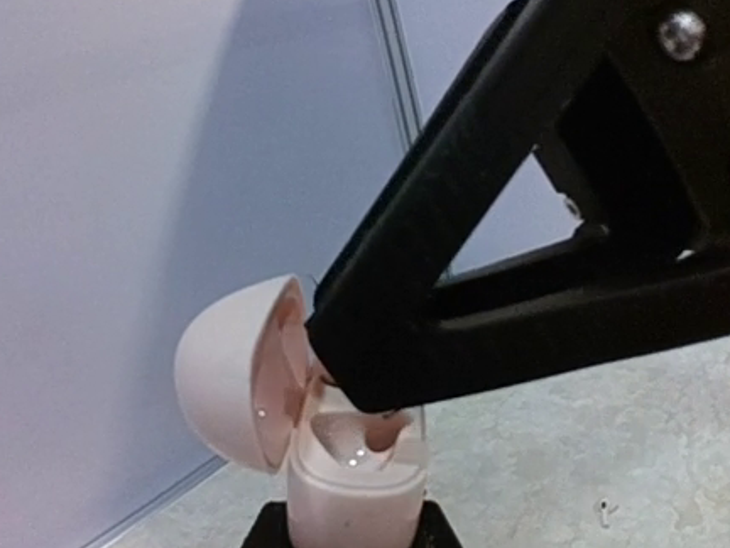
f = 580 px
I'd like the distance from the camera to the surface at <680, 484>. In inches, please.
18.9
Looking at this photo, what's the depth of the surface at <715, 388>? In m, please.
0.588
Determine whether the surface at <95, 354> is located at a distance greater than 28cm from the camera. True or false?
True.
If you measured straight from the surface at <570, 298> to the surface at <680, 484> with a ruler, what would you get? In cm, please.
53.6
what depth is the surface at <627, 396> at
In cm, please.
62.8
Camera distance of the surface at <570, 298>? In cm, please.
7.2
